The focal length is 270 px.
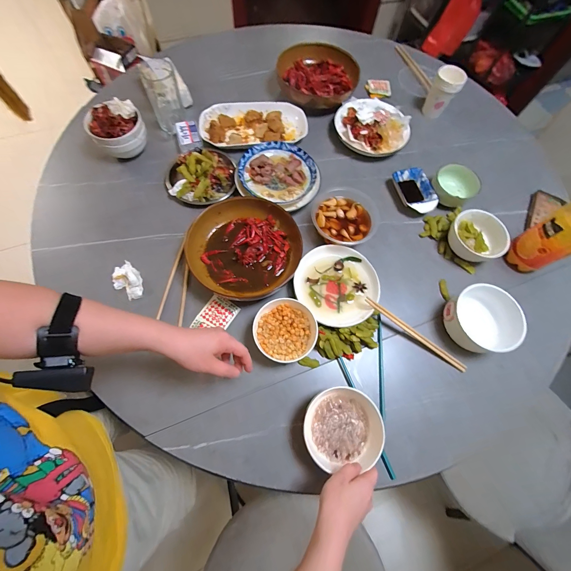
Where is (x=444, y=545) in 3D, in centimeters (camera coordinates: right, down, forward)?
(72.4, 118.3, 125.0)

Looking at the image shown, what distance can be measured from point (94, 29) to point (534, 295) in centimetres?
275.2

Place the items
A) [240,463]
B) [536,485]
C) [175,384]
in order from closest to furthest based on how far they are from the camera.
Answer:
[240,463] → [175,384] → [536,485]

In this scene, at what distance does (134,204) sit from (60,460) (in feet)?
1.71

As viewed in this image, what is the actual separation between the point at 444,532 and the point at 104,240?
1850 mm

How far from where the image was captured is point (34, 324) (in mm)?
300

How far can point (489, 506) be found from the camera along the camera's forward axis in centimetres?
76.1

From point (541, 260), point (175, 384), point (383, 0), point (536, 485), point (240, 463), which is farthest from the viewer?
point (383, 0)

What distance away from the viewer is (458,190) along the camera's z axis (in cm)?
72.1

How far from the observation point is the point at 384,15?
6.368ft

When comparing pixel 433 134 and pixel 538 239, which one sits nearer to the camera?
pixel 538 239

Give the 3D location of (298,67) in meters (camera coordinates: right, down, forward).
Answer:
(0.040, -0.664, 0.835)

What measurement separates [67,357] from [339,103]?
0.84 metres

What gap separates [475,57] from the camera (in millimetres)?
1732

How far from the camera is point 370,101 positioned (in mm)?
782

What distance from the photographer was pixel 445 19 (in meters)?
1.50

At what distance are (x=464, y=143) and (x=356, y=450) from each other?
34.45 inches

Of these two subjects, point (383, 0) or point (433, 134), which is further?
point (383, 0)

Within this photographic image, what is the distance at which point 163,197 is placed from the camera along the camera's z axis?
2.162 ft

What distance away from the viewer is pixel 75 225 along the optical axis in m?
0.63

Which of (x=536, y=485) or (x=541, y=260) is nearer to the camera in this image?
(x=541, y=260)

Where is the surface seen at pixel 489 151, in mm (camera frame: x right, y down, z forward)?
(605, -399, 814)

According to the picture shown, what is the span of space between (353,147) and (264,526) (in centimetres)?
102.5
